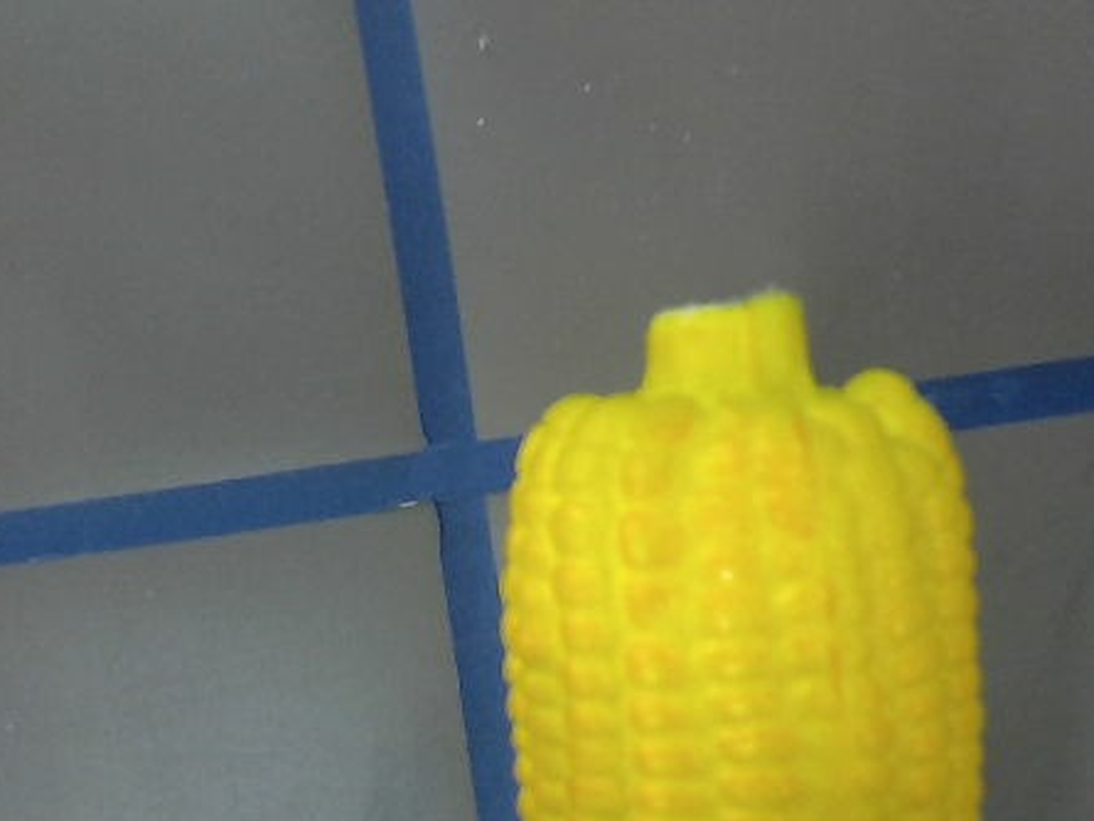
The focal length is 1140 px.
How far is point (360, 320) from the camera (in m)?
0.205
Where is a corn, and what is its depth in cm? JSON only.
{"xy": [743, 674], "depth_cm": 11.0}
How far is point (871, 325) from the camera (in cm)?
20.3
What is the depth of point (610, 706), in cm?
11.4
